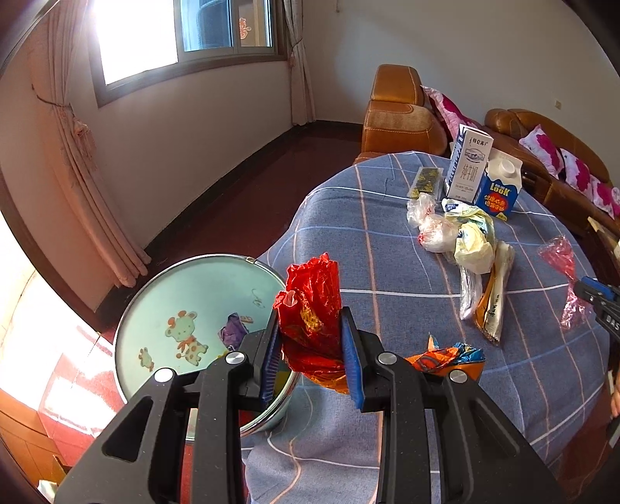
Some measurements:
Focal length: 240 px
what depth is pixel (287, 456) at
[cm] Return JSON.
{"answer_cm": 18.3}
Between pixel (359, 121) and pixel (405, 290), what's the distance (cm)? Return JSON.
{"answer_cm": 259.9}
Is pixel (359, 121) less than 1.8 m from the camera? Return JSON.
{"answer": false}
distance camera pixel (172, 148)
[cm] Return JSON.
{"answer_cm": 103.3}
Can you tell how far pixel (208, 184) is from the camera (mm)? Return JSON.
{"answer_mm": 1405}
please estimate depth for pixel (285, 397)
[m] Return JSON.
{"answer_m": 0.171}
